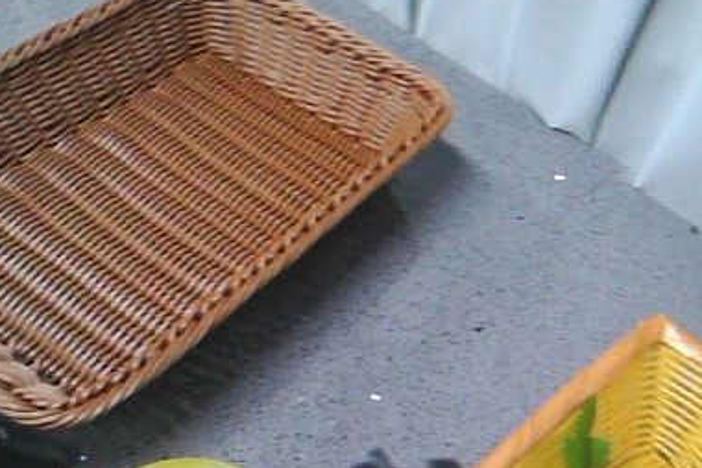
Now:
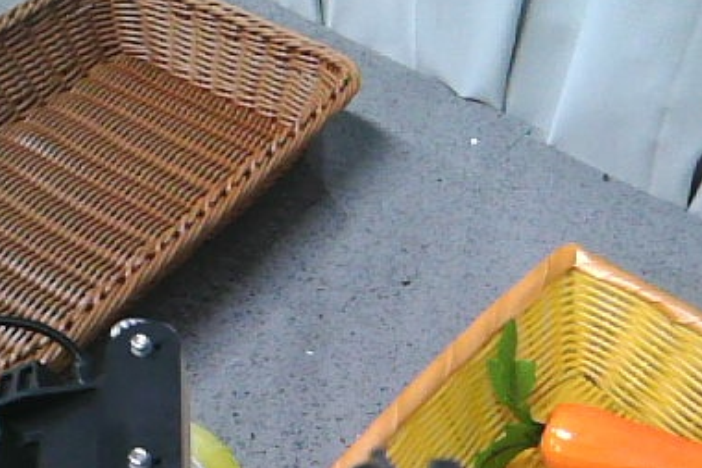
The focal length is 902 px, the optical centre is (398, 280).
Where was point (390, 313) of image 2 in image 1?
[461, 361]
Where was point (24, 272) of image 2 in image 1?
[99, 286]
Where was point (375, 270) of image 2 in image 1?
[449, 313]
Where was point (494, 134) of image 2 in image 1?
[580, 170]
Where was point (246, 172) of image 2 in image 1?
[331, 206]
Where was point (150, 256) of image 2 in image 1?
[231, 289]
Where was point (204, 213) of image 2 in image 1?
[286, 248]
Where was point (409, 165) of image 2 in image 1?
[490, 198]
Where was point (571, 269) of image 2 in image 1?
[658, 342]
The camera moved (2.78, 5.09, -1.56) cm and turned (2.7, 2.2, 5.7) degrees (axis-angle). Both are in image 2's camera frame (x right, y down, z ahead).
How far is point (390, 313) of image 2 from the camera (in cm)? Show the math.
Match in image 1: (461, 361)
Lens distortion: small
Corrected for the turn = (461, 361) rotated by (-2.7, -2.2, -5.7) degrees = (436, 399)
Parallax in y = 399 - 313 = 86 px
Pixels from centre = 399 - 280 = 119 px
Depth = (focal length * move down - pixels from centre * move ahead) / parallax = (902 * 5.09 - 119 * (-1.56)) / 86 = (4591.18 - (-185.64)) / 86 = 4776.82 / 86 = 55.5 cm
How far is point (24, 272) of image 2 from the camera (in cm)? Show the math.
Match in image 1: (99, 286)
Lens distortion: small
Corrected for the turn = (99, 286) rotated by (-2.7, -2.2, -5.7) degrees = (64, 361)
Parallax in y = 361 - 272 = 89 px
Pixels from centre = 361 - 280 = 81 px
Depth = (focal length * move down - pixels from centre * move ahead) / parallax = (902 * 5.09 - 81 * (-1.56)) / 89 = (4591.18 - (-126.36)) / 89 = 4717.54 / 89 = 53.0 cm
